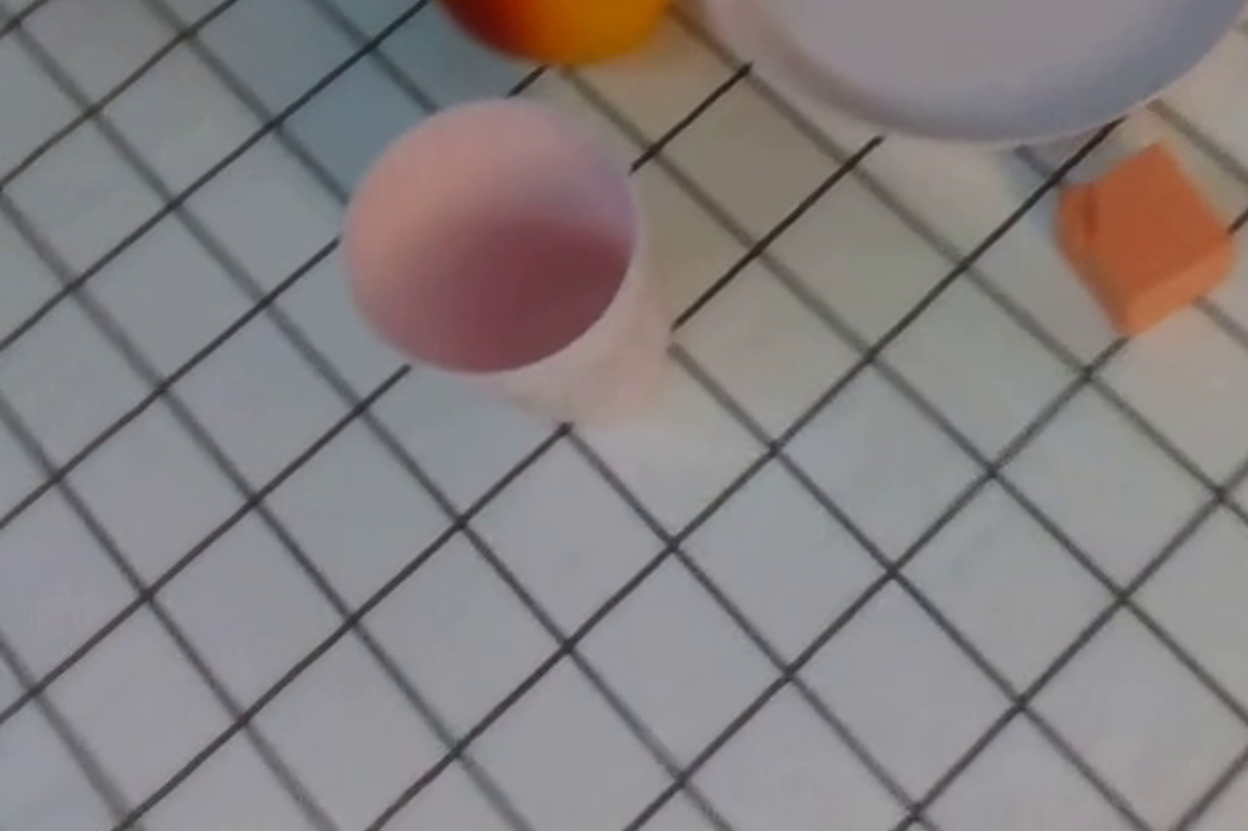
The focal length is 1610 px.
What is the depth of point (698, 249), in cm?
47.0
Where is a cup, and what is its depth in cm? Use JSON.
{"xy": [503, 249], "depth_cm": 44.3}
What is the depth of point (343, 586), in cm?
44.5
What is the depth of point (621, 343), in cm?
39.4
